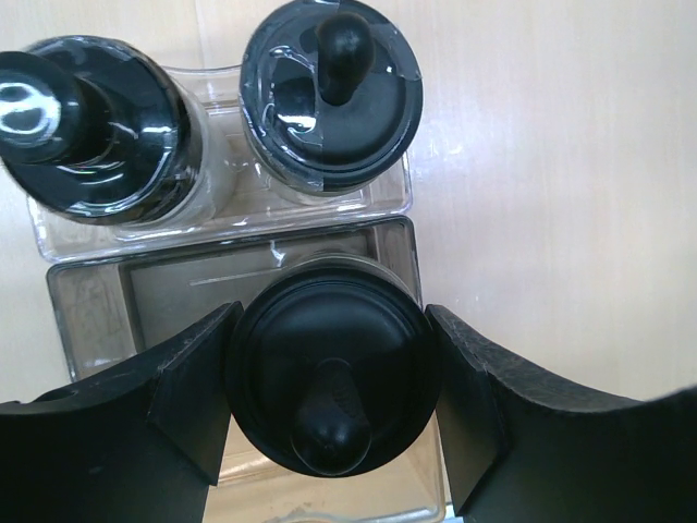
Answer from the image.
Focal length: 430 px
Point column 278, row 89 or point column 475, row 411, farther from camera? -> point column 278, row 89
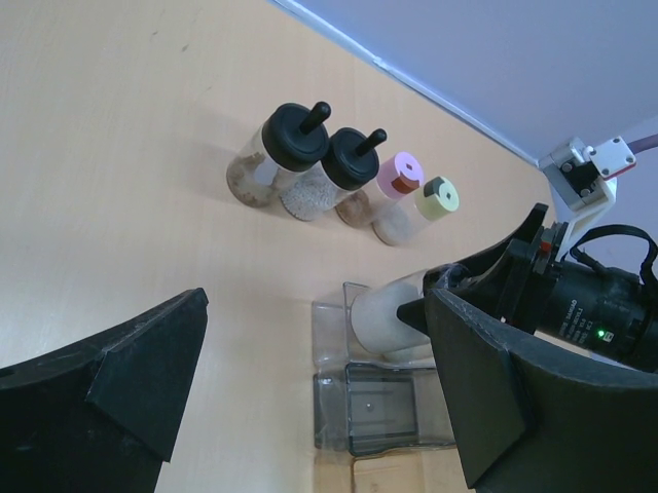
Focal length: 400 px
Point column 299, row 240 or point column 336, row 126, farther from camera? -> point column 336, row 126
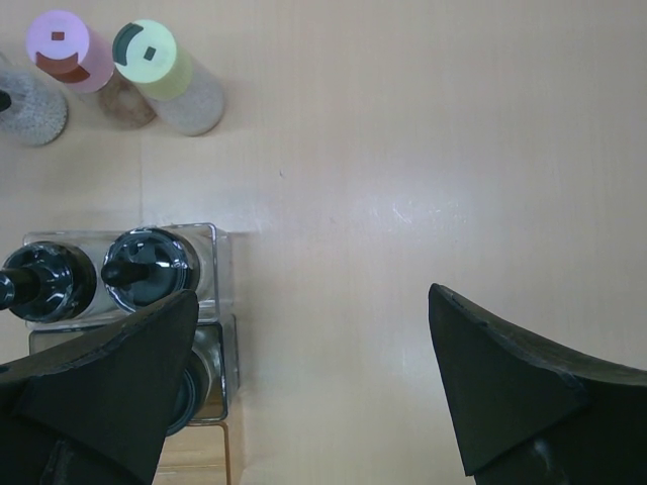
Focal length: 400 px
Point column 464, row 393 or point column 251, row 353, farther from camera? -> point column 251, row 353
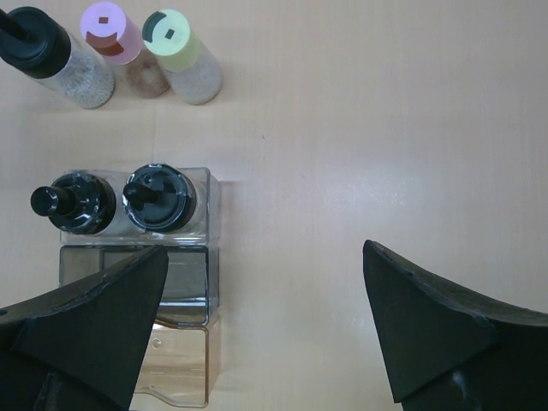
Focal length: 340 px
Point column 68, row 194 or point column 149, row 360, farther from camera? -> point column 149, row 360
